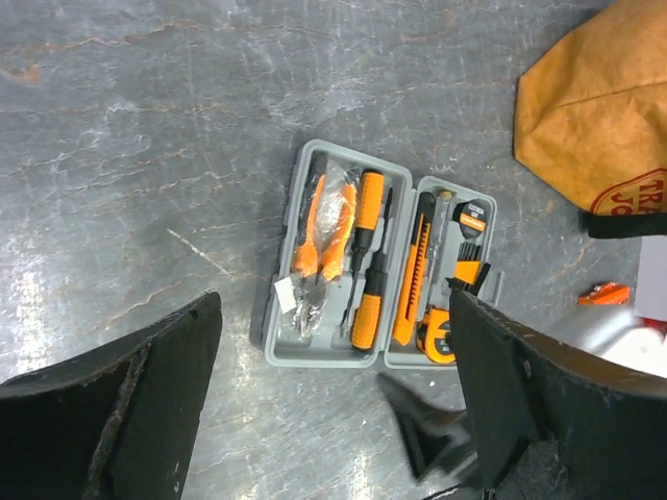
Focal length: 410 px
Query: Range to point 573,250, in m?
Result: around 0.597 m
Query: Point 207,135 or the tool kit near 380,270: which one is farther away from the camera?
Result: the tool kit near 380,270
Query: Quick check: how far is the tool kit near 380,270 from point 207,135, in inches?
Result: around 7.8 in
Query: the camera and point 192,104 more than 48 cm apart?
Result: no
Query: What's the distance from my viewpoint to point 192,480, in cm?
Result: around 35.5 cm
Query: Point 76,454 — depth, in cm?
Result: around 6.7 cm
